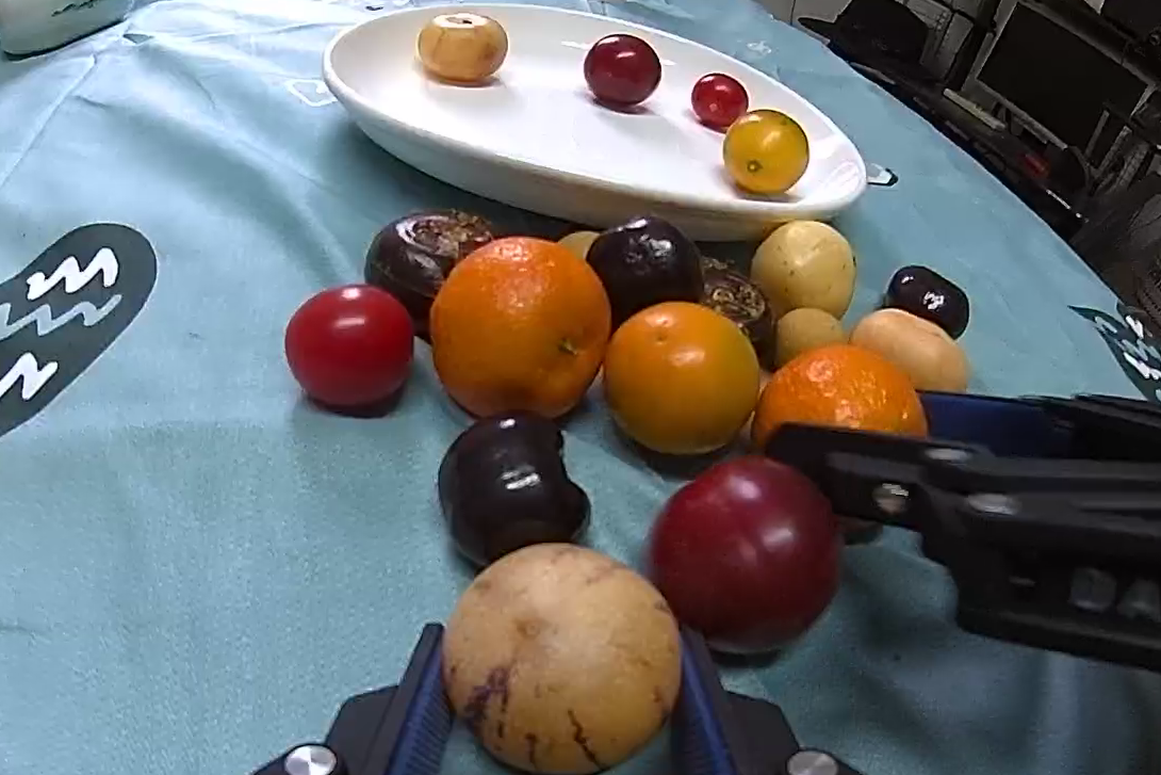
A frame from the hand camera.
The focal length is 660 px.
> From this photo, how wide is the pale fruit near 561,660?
About 1.6 in.
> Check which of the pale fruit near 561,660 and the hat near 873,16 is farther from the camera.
The hat.
